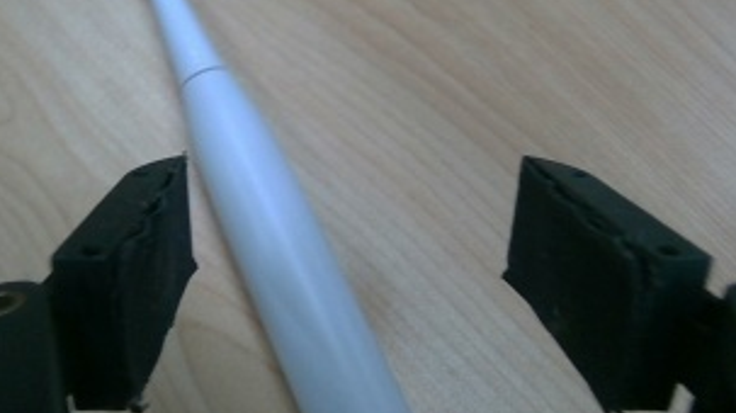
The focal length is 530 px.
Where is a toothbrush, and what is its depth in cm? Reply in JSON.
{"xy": [353, 406], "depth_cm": 10.1}
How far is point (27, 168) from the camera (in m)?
0.155
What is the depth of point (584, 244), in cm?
7.6
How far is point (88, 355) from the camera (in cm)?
6.7
